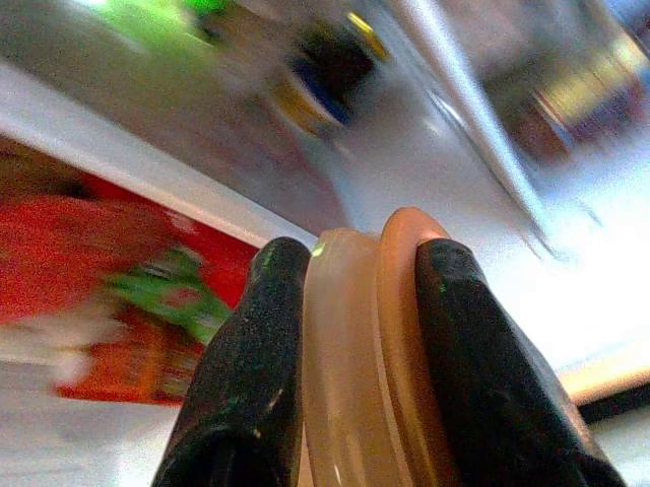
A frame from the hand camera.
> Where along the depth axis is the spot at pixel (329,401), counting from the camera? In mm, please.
Roughly 67 millimeters.
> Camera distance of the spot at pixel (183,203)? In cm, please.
20.1 centimeters, roughly.
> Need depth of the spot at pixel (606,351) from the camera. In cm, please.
It's 28.9 centimeters away.
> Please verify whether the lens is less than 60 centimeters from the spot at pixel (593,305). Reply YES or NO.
YES.
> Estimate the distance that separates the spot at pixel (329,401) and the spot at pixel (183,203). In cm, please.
~15.8 centimeters
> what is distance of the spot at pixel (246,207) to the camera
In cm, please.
About 24.8 centimeters.
